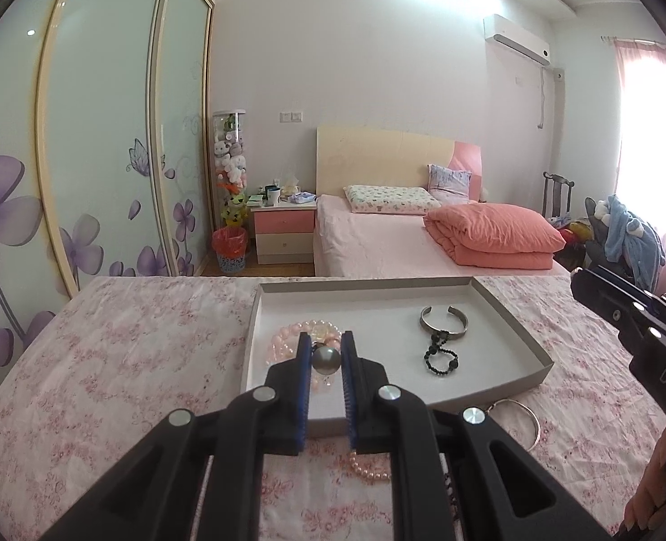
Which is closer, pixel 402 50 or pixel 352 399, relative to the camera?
pixel 352 399

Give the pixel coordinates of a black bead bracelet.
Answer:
(440, 356)

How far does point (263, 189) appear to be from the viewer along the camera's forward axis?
2141 mm

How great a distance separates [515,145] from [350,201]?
1.942m

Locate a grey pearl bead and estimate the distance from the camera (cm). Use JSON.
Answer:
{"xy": [326, 360], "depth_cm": 11.7}

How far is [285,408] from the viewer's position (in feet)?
0.233

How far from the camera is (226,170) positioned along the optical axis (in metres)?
1.851

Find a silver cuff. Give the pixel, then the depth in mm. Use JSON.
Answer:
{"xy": [445, 323], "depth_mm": 347}

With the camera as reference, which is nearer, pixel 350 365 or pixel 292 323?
pixel 350 365

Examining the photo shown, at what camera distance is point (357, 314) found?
1.184 ft

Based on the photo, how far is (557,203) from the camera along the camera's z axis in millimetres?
1949

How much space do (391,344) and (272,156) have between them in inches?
81.75

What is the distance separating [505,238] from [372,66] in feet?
5.600

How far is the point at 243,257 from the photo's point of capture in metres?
1.964

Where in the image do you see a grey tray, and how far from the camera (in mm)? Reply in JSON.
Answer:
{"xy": [512, 324], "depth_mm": 304}

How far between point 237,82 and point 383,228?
1.627m

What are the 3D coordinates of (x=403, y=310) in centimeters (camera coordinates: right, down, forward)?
(9.7, 5.5, 37.0)

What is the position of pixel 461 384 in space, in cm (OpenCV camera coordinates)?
(13.8, 12.0, 25.4)

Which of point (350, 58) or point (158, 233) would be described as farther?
point (350, 58)

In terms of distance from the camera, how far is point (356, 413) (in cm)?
7.0

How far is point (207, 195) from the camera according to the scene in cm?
204.2
